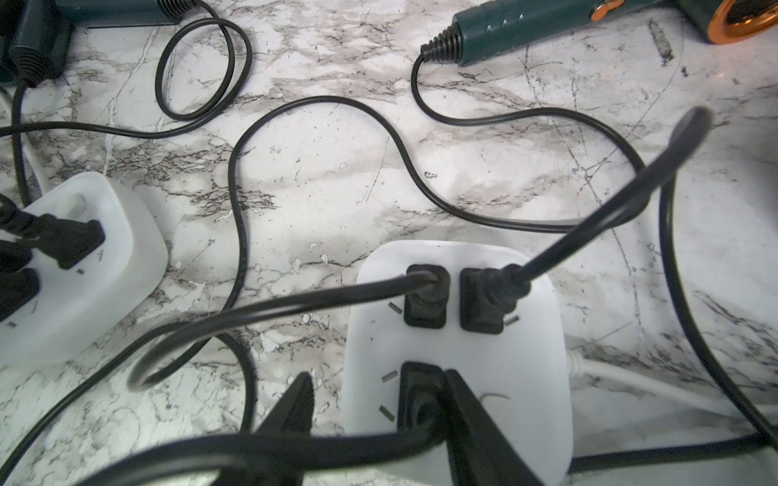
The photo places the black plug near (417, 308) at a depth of 11.8 centimeters.
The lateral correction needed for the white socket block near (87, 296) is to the left.
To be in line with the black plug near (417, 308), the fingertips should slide 1.6 centimeters to the right.
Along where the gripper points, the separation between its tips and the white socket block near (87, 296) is 6.1 centimeters.
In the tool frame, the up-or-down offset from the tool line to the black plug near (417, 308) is 0.9 centimeters up.
